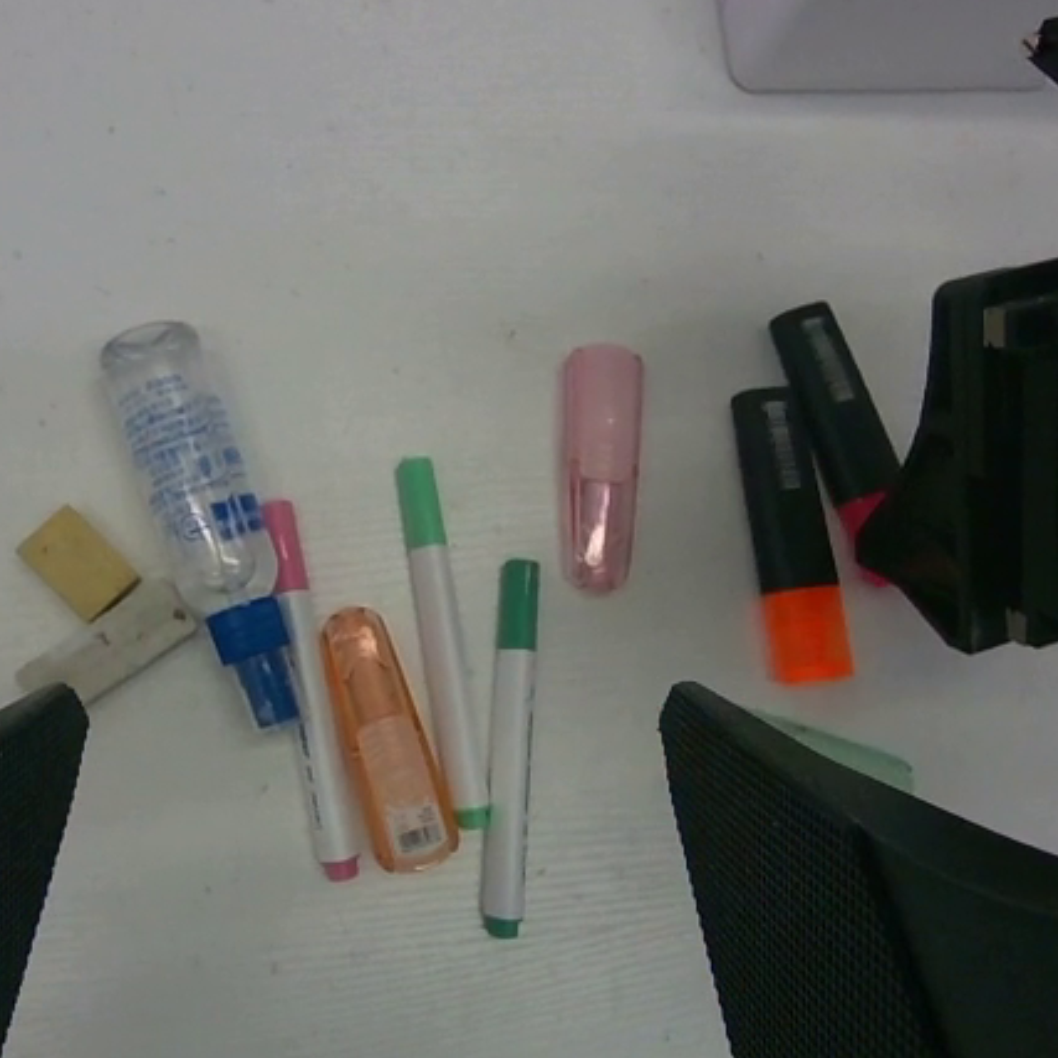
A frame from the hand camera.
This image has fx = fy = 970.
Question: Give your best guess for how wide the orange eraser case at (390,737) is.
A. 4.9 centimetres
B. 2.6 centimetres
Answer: B

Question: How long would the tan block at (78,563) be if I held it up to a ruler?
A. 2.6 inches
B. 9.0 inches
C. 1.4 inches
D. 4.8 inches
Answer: C

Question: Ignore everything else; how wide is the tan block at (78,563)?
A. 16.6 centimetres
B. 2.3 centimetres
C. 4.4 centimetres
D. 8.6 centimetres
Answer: B

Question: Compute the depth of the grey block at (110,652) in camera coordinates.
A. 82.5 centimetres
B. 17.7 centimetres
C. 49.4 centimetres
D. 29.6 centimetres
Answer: D

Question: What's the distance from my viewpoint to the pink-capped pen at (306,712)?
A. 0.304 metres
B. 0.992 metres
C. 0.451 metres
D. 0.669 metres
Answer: A

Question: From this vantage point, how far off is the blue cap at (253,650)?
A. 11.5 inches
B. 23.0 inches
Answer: A

